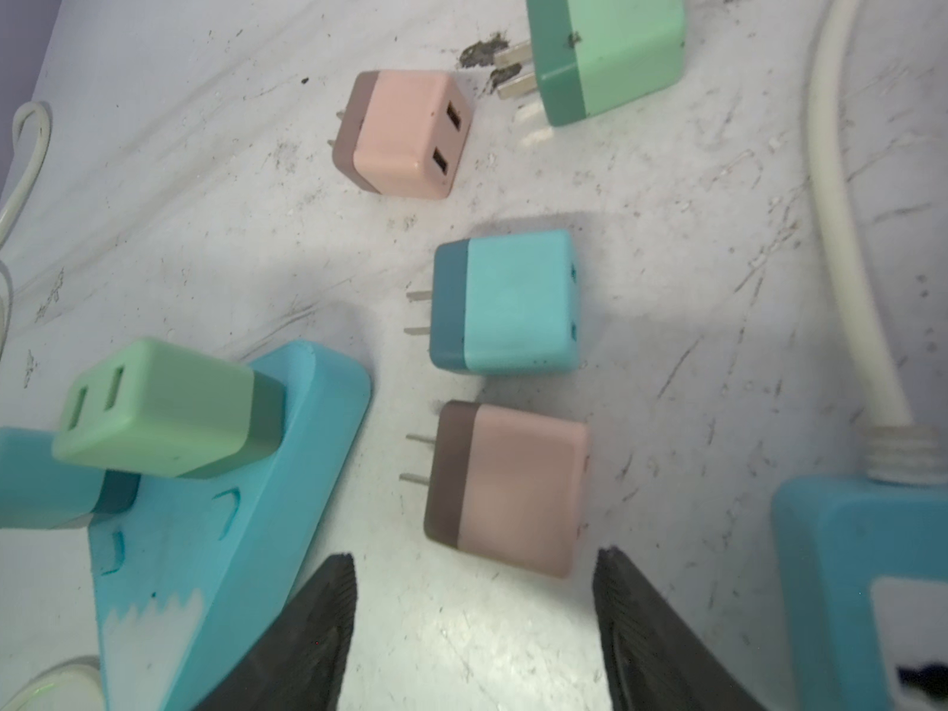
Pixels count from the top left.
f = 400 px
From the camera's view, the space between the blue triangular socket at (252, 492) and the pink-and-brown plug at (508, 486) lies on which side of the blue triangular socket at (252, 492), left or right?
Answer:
right
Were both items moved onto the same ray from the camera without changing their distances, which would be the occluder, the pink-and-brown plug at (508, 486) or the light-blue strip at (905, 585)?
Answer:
the light-blue strip
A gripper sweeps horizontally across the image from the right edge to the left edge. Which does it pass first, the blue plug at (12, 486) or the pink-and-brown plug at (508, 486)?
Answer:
the pink-and-brown plug
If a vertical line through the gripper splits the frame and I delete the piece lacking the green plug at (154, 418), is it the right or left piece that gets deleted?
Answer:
right
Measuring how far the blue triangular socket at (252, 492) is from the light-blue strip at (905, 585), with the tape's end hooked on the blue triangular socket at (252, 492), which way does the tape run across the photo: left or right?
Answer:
right
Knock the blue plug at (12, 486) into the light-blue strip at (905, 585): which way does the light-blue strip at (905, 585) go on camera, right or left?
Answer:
right
